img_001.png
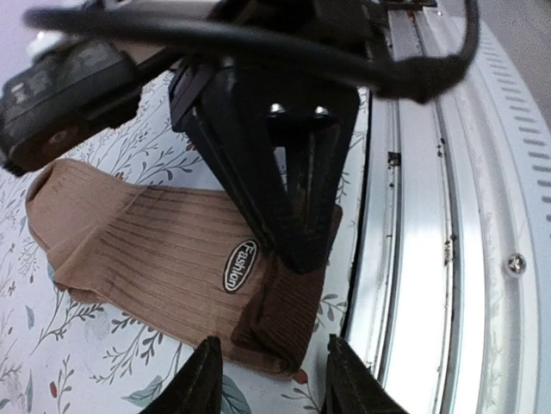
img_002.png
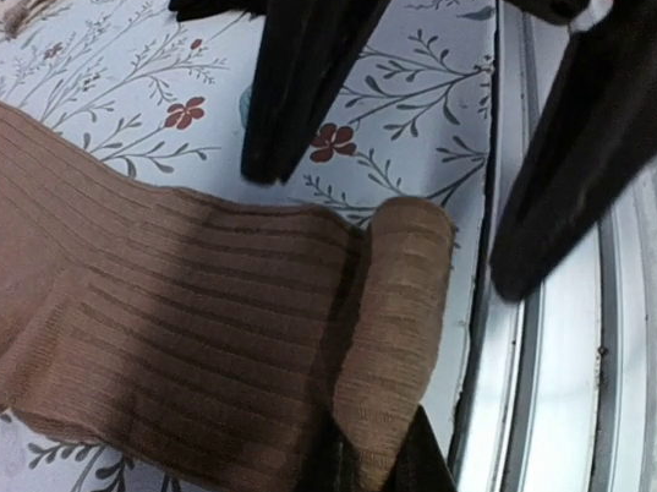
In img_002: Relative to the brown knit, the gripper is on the right.
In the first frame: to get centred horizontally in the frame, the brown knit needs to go right.
